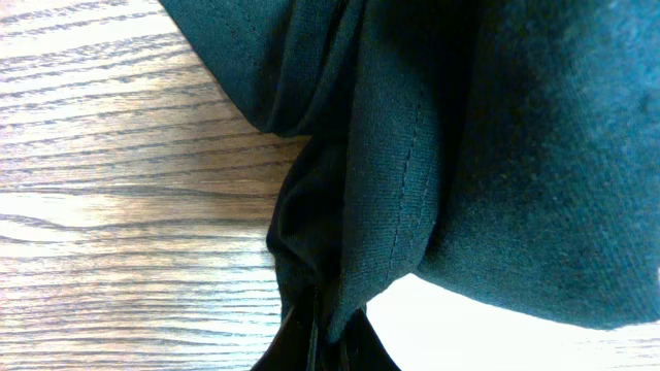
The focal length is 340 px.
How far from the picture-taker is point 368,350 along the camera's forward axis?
6.0cm

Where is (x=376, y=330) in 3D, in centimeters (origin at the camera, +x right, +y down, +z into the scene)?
(1.8, 5.7, 13.1)

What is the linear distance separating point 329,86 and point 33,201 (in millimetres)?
105

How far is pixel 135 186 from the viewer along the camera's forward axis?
0.111 m

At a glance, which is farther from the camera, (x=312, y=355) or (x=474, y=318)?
(x=474, y=318)

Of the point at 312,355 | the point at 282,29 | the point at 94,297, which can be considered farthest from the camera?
the point at 94,297

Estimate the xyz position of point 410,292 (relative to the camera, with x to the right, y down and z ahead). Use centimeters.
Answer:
(3.1, 4.1, 12.8)

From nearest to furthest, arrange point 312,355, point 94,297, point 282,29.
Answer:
point 312,355, point 282,29, point 94,297

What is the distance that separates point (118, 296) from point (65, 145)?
55mm

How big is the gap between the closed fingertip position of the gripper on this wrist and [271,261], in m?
0.034

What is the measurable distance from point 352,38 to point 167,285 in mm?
105

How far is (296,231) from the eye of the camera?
0.099 m

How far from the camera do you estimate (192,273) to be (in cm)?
12.0

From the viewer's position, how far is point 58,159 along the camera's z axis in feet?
0.353

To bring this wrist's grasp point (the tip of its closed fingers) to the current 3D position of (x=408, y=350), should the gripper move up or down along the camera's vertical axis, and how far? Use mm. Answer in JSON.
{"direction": "down", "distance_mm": 33}

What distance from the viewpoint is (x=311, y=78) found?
100 millimetres

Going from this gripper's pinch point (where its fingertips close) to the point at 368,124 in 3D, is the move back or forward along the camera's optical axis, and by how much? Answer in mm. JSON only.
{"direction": "back", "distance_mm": 20}

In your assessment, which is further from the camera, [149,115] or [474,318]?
[474,318]

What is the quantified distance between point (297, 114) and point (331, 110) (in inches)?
0.43

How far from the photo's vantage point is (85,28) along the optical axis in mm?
100

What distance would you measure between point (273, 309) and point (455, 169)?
0.086 m

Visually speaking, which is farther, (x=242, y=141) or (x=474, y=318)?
(x=474, y=318)

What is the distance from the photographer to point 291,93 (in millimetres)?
101

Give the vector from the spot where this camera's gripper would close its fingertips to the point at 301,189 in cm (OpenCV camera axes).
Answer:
(-0.8, -3.3, 0.6)

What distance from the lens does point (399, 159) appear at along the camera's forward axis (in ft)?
0.243

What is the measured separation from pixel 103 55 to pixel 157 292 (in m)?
0.081

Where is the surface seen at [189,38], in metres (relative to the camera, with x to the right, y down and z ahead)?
(-0.043, -0.045, 0.101)
